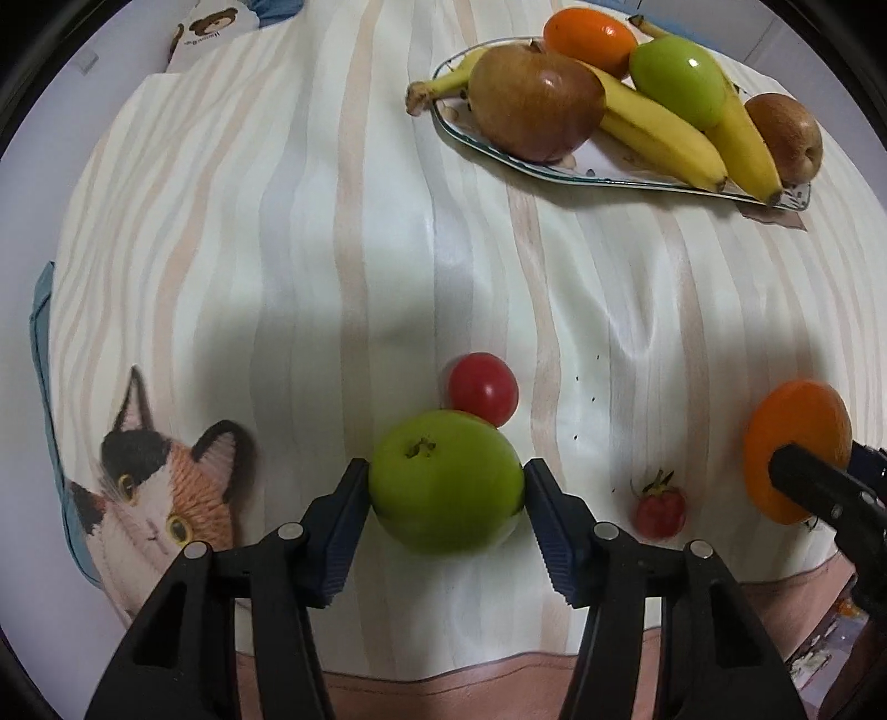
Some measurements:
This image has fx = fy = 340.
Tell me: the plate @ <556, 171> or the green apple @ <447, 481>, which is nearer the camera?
green apple
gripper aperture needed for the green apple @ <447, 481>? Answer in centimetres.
4.8
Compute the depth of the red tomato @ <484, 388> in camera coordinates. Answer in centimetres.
11.0
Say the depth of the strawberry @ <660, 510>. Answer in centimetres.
11.0
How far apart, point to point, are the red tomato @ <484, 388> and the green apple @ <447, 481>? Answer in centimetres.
3.4
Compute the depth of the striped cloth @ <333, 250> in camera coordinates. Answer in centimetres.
10.6
